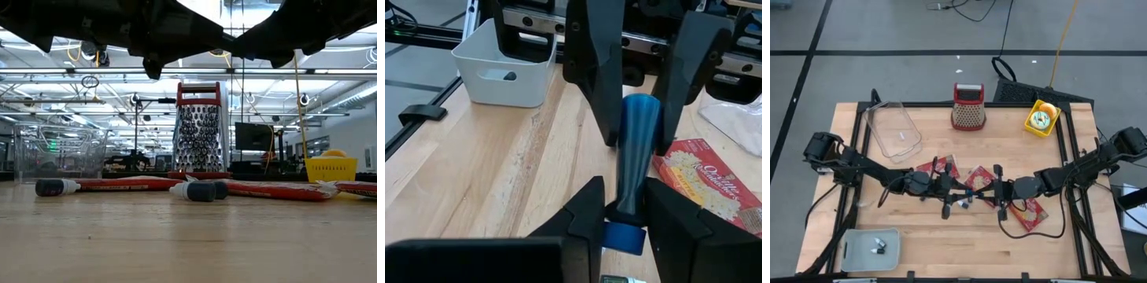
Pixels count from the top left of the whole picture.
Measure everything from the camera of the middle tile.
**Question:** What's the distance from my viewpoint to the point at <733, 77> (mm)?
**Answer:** 169 millimeters.

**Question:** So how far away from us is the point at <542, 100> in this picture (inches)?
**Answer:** 17 inches.

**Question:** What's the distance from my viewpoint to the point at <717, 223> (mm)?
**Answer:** 62 millimeters.

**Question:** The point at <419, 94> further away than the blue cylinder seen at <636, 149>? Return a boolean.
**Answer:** True

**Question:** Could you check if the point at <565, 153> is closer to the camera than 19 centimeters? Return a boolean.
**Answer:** False

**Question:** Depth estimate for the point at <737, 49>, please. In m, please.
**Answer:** 0.15 meters.

